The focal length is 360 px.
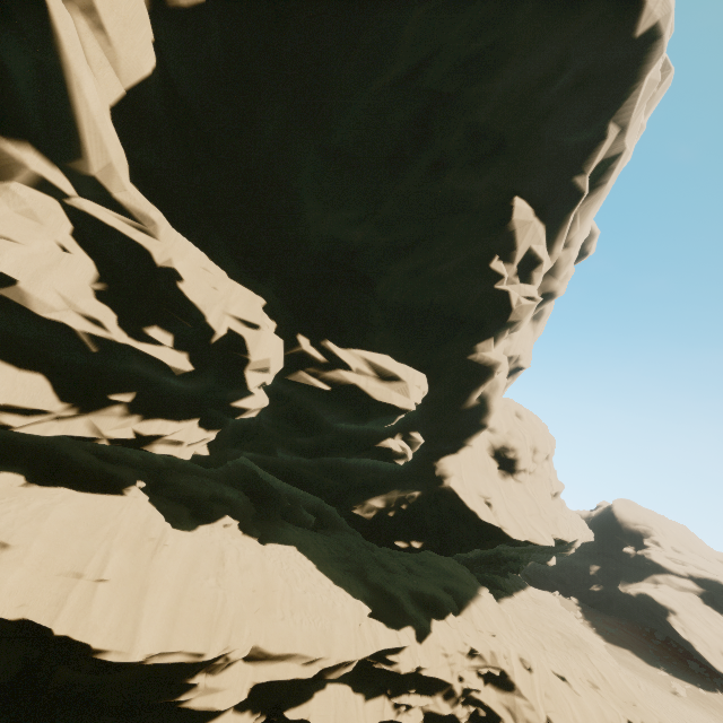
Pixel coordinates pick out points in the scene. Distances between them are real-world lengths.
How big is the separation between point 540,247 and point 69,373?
70.9ft

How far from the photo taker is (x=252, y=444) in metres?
18.7

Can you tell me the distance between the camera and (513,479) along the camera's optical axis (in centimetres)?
2488

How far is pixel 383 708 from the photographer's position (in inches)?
602

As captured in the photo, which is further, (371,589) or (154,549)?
(371,589)

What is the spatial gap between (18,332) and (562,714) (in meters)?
26.9

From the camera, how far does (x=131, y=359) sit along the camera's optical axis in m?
10.6

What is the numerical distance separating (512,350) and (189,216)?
31410mm

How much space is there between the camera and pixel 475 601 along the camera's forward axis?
2172cm

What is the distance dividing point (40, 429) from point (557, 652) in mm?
29097

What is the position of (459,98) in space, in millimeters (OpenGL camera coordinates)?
(4162, 11188, -15398)

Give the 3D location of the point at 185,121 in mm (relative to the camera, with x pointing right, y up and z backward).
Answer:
(-5759, 7870, -11852)

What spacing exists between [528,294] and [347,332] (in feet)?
34.2

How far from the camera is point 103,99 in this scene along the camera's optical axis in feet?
28.5

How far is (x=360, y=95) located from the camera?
48.9 ft

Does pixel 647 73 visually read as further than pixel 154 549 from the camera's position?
Yes

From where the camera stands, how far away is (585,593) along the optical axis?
61.6 meters

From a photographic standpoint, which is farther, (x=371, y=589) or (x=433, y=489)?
(x=433, y=489)

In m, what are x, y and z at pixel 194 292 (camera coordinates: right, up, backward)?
(-4.59, 1.91, -9.95)

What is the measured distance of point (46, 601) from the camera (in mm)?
8172

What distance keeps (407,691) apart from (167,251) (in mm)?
20270

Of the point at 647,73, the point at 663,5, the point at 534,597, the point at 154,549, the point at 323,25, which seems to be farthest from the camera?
the point at 534,597

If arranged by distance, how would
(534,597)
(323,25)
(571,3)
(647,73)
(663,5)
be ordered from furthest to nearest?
(534,597), (647,73), (663,5), (571,3), (323,25)
